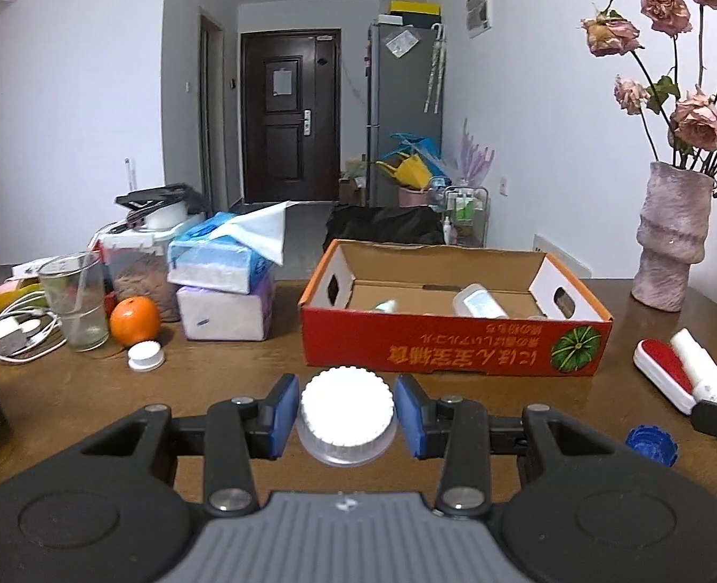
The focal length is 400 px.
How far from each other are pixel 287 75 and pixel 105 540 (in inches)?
192.90

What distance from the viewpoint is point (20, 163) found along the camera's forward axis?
2.16 meters

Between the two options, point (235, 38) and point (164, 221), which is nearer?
point (164, 221)

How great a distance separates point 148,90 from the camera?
2.15 metres

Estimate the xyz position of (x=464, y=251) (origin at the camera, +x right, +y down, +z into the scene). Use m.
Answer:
(0.158, -0.059, 0.578)

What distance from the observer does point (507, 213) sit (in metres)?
1.82

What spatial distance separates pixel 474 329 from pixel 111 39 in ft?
9.75

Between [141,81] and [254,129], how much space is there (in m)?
2.33

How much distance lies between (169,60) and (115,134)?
0.64 meters

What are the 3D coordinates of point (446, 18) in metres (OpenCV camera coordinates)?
(0.675, -2.038, 2.427)

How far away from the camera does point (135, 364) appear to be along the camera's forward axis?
38.7 cm

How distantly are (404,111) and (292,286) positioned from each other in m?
2.63

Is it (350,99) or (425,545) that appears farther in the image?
(350,99)

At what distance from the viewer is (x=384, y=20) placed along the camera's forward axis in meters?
2.51

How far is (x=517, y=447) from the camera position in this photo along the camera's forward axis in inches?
3.76

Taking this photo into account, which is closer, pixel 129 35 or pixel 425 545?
pixel 425 545

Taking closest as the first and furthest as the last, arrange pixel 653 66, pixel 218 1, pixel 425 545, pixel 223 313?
1. pixel 425 545
2. pixel 223 313
3. pixel 653 66
4. pixel 218 1

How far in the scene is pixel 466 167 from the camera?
2.38 m

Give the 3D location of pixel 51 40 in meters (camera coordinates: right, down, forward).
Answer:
(-2.257, -1.849, 1.824)

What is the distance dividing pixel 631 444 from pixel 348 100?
472.6 centimetres

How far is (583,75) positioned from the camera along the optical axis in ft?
3.49

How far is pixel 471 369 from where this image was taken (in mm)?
397

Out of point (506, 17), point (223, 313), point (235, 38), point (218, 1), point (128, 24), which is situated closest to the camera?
point (223, 313)
